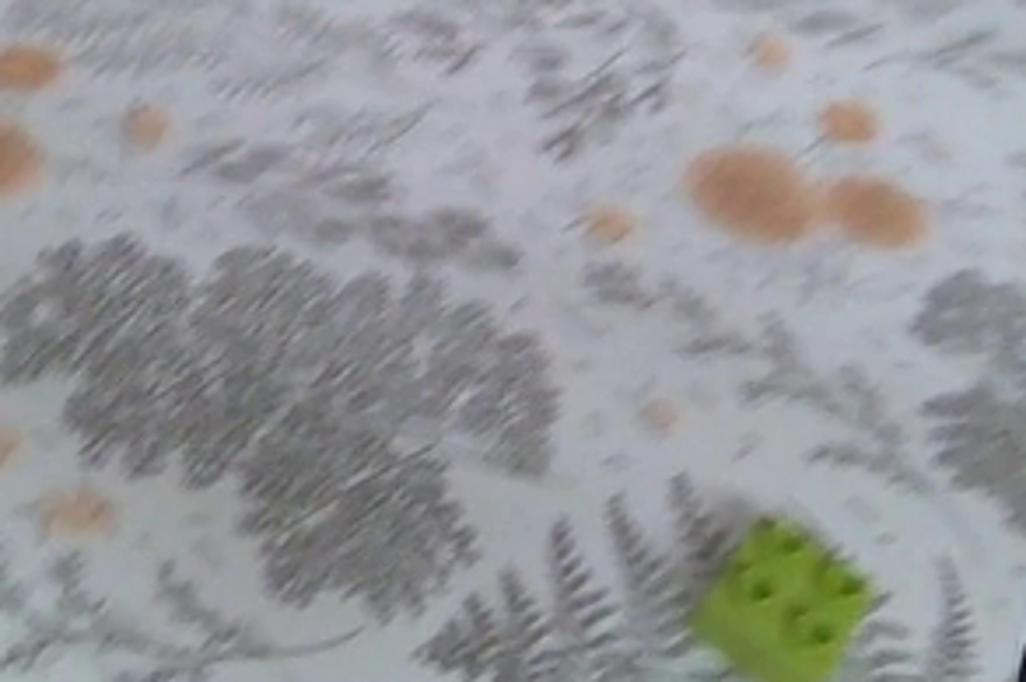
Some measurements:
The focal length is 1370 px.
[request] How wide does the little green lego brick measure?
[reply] 31 mm
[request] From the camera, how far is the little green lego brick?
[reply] 325 mm
